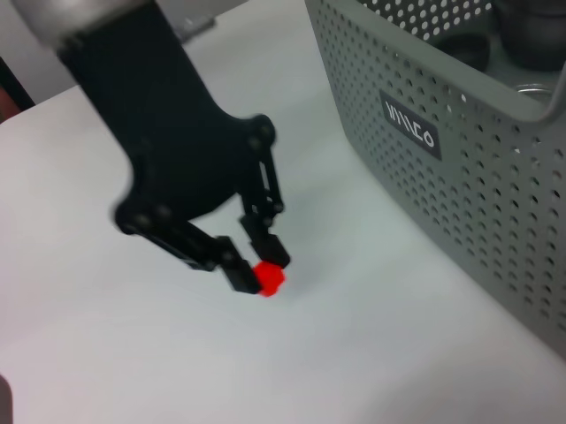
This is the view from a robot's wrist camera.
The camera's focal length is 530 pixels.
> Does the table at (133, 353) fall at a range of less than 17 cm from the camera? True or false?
False
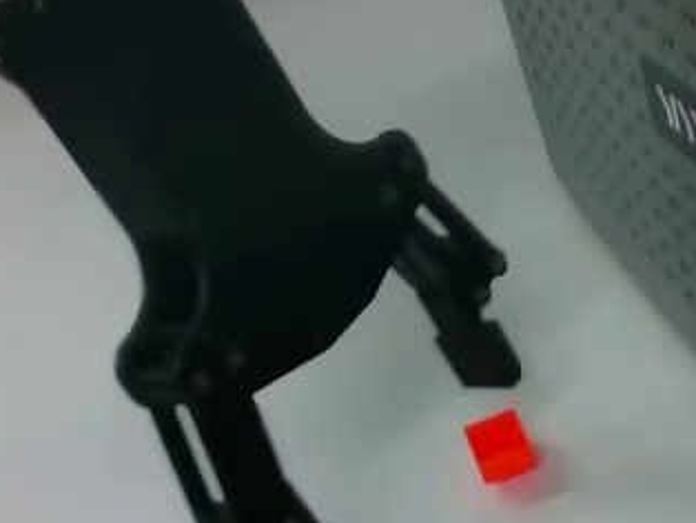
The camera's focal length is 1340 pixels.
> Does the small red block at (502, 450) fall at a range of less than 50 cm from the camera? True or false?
True
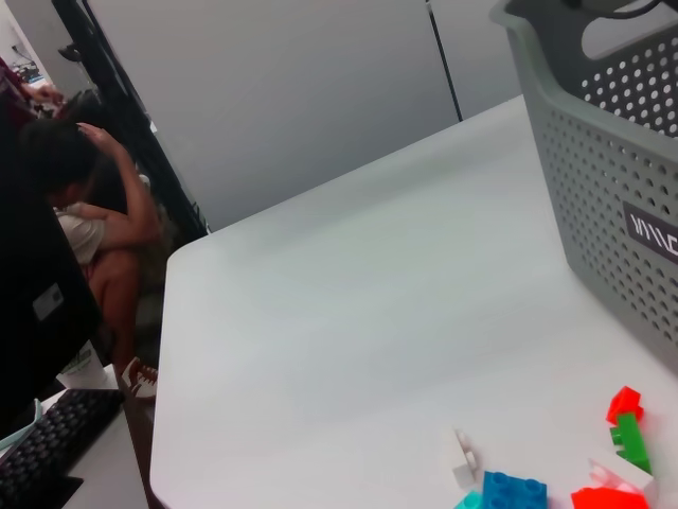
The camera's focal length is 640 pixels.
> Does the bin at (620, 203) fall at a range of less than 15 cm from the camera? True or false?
False
